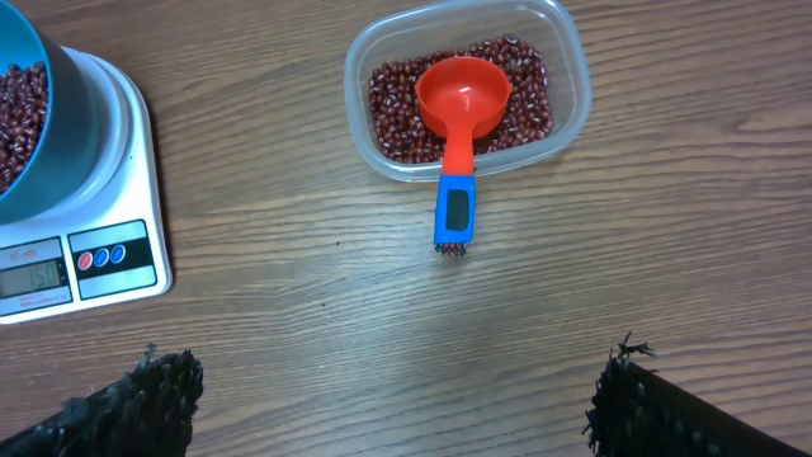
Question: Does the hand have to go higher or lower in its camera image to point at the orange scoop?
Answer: Up from the camera's view.

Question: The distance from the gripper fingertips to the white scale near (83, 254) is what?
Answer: Looks like 13.9 inches.

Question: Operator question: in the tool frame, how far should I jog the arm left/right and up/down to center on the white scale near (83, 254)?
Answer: In the gripper's frame, pointing the fingers straight at the white scale near (83, 254) calls for a shift of 10.3 inches to the left and 3.5 inches down.

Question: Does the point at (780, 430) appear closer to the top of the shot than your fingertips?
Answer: No.

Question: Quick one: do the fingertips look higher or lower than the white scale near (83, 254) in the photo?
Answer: In the photo, the fingertips appear lower than the white scale near (83, 254).

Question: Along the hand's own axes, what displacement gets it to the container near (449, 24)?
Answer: Using the gripper's own axes, the move from the fingertips to the container near (449, 24) is 1.2 inches to the right, 3.2 inches up and 9.9 inches forward.

